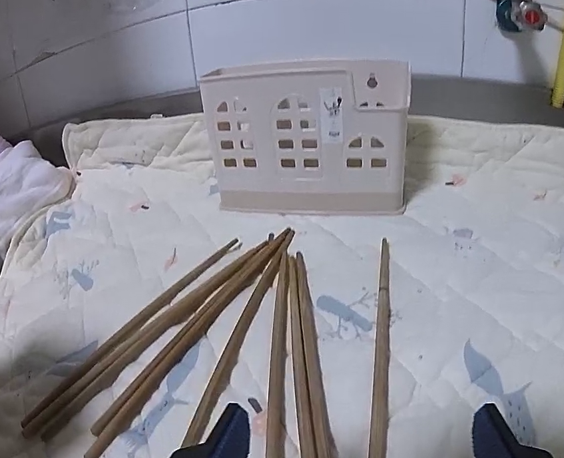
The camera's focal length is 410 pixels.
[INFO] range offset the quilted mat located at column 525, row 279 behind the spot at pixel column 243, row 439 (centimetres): 17.8
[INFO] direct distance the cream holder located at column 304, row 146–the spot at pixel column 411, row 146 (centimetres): 15.1
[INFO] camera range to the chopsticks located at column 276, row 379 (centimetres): 23.2
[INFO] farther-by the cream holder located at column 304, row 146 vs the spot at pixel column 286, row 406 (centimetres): 15.5
